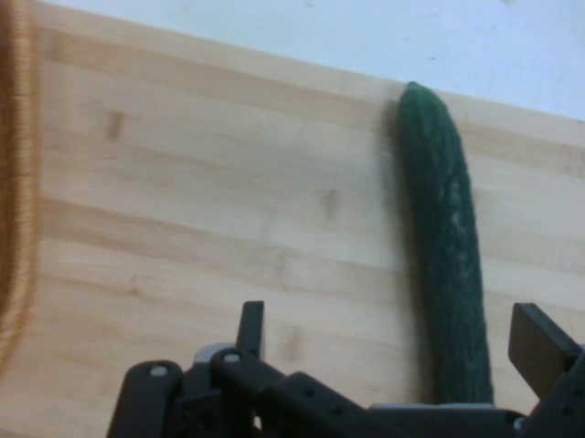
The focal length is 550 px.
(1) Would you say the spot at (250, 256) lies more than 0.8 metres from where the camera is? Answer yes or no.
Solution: no
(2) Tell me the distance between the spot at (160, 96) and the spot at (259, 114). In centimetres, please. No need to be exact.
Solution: 7
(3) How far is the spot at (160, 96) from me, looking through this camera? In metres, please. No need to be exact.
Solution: 0.38
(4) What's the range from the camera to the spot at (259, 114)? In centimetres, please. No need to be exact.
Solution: 38
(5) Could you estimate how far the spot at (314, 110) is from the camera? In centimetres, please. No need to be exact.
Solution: 39
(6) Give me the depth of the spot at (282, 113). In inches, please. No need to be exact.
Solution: 15
